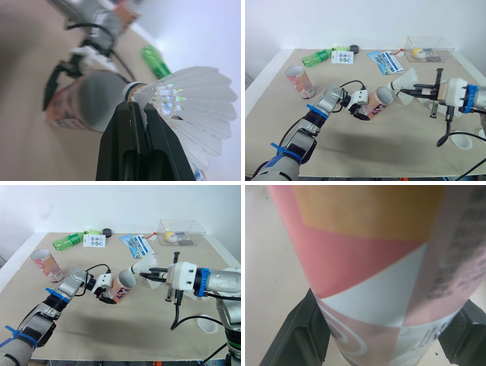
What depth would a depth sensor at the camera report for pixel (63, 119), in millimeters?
173 mm

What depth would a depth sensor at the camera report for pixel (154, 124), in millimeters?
67 mm

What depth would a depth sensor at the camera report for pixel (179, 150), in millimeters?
61 mm

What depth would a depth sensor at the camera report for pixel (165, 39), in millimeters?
857 mm

